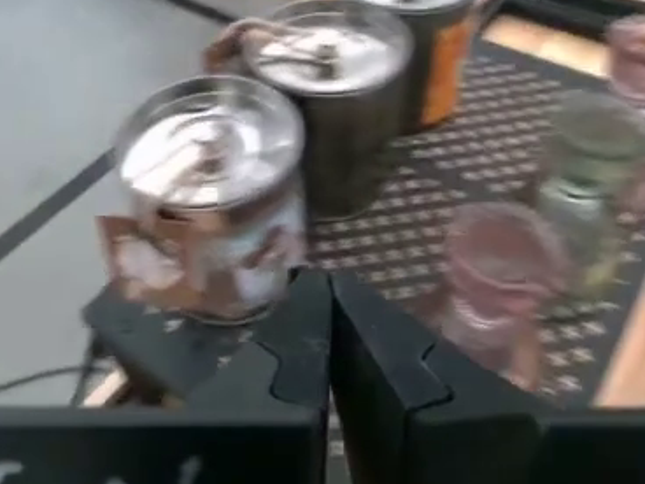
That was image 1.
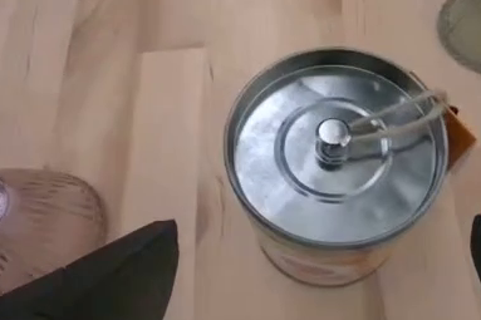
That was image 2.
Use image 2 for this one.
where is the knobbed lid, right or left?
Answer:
right
